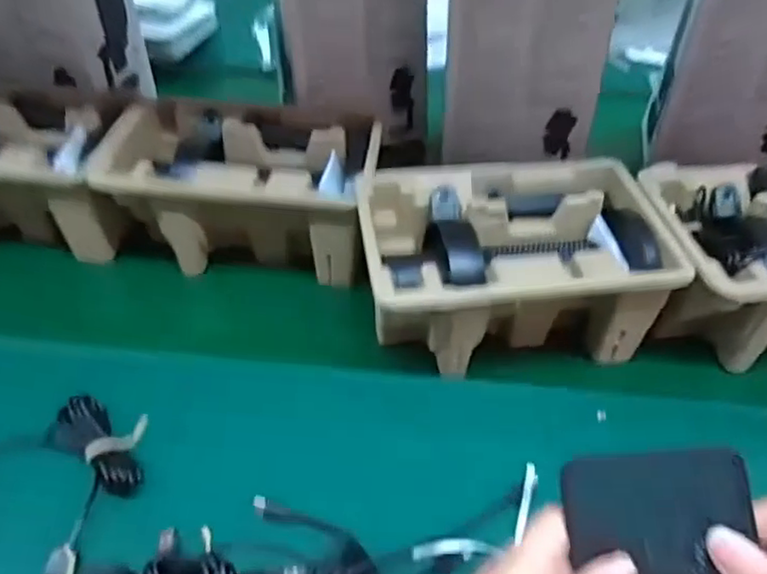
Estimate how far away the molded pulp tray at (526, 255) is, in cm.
50.9
